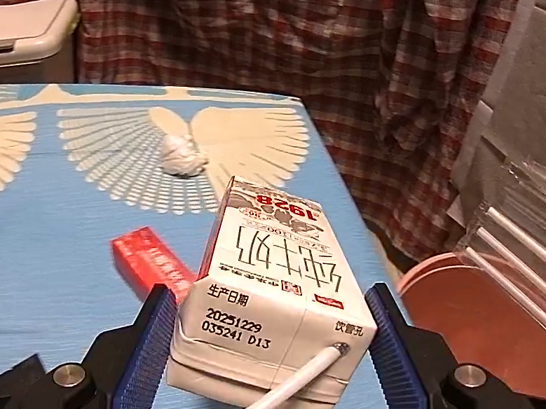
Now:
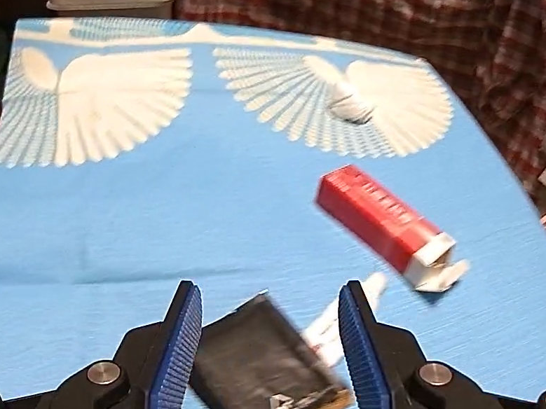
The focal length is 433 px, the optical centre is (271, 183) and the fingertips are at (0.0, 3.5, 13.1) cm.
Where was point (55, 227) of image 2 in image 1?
out of view
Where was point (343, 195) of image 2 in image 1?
[125, 259]
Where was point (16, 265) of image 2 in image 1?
out of view
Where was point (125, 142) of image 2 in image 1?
out of view
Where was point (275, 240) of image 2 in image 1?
[64, 303]
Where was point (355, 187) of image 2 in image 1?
[140, 251]
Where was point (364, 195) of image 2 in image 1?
[147, 259]
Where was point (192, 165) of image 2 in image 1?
[12, 229]
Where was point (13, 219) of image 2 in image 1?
out of view
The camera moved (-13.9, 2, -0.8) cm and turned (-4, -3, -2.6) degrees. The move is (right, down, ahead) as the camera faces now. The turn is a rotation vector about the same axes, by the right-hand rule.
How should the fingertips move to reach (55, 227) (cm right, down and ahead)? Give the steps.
Match in image 1: out of view, so can't triangulate
Estimated depth ≈ 25.8 cm
Right of the camera ≈ -14.2 cm
Down from the camera ≈ 2.9 cm
From the fingertips = (right, down, depth) - fingertips = (-14.2, 2.9, 25.8) - (0.0, 3.5, 13.1) = (-14.2, -0.6, 12.7) cm
Is that point where the fingertips would close? no
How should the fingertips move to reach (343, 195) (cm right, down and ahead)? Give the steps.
Match in image 1: (125, 259)
Lens distortion: small
With the camera's turn undone = (125, 259) rotated by (4, 3, 2.6) degrees = (149, 221)
Disparity in x = 149 - 343 = -194 px
Pixels from centre = 149 - 271 = -122 px
Depth = (focal length * move right - pixels from centre * move ahead) / disparity = (433 * (-13.9) - (-122) * (-0.8)) / (-194) = (-6018.7 - 97.6) / (-194) = -6116.3 / (-194) = 31.5 cm
Right of the camera = (x - centre x) * depth / focal length = (343 - 271) * 31.5 / 433 = 5.2 cm
Down from the camera = (y - centre y) * depth / focal length = (195 - 183) * 31.5 / 433 = 0.9 cm
From the fingertips = (right, down, depth) - fingertips = (5.2, 0.9, 31.5) - (0.0, 3.5, 13.1) = (5.2, -2.6, 18.4) cm
Is that point where the fingertips would close? no
